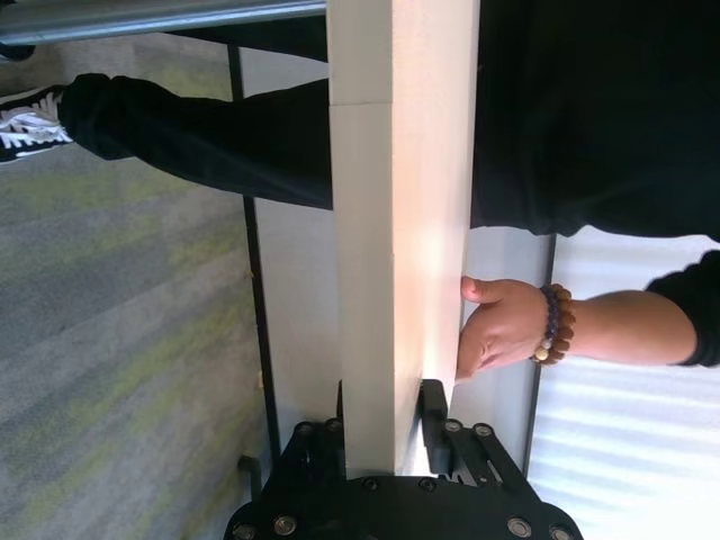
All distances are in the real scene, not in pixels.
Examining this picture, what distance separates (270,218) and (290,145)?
86.1 cm

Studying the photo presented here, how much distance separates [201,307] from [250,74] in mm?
741

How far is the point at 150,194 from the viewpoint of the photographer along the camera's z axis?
3.592 feet

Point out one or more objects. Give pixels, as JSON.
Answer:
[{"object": "board", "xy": [394, 225]}]

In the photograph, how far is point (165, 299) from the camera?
3.827 feet

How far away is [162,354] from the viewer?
1169 millimetres

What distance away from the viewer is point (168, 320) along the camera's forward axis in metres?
1.180

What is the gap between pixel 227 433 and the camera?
1.500 meters

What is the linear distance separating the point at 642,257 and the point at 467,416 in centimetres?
75.4

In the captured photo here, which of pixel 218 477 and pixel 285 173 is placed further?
pixel 218 477

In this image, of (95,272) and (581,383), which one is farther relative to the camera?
(581,383)

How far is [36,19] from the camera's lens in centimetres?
32.7

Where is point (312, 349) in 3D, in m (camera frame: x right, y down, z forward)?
(-0.176, 0.282, 1.632)

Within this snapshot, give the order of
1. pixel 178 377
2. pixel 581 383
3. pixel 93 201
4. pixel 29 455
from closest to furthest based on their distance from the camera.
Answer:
pixel 29 455, pixel 93 201, pixel 178 377, pixel 581 383

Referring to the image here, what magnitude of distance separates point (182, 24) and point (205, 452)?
1358mm

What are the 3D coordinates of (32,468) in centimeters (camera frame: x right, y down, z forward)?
(-62.6, 37.5, 84.0)

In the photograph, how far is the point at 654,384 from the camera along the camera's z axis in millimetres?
1356

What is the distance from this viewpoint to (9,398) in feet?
2.602
